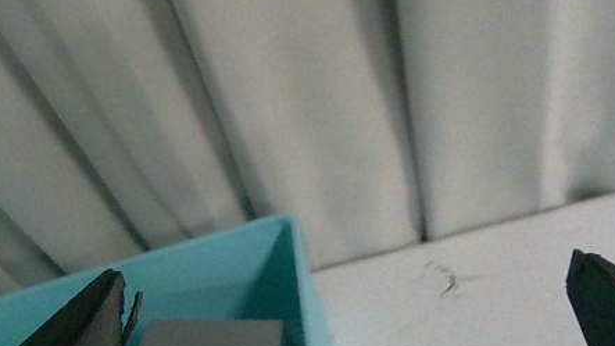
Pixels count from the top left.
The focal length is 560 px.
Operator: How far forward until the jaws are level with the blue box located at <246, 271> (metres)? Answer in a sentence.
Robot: The axial distance from the jaws to the blue box located at <246, 271> is 0.211 m.
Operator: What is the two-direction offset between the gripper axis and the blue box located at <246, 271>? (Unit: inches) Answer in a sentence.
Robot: In the gripper frame, pointing the fingers straight at the blue box located at <246, 271> calls for a shift of 1.2 in left and 7.6 in down.
